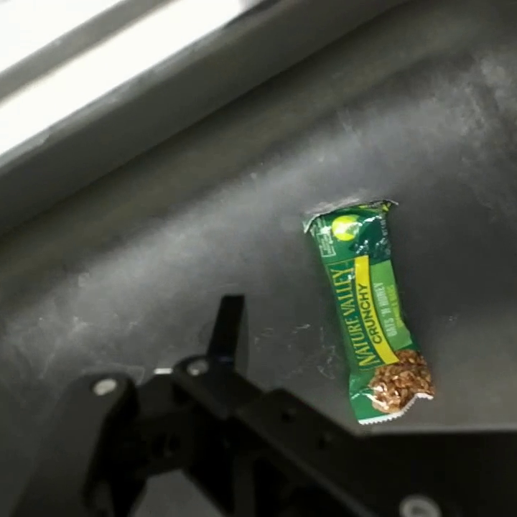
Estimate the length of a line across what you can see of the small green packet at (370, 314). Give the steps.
Physical size ≈ 12.9 cm
Endpoints: (347, 207), (394, 418)
Size in pixels = √((394 − 347)² + (418 − 207)²) = 216 px
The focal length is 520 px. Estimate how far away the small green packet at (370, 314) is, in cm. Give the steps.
Depth = focal length × physical size / size in pixels = 520 × 12.9 / 216 = 31.1 cm
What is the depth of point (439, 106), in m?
0.297
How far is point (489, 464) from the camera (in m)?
0.085
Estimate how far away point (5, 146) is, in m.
0.178
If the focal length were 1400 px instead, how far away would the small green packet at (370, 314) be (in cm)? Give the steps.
Depth = focal length × physical size / size in pixels = 1400 × 12.9 / 216 = 83.6 cm
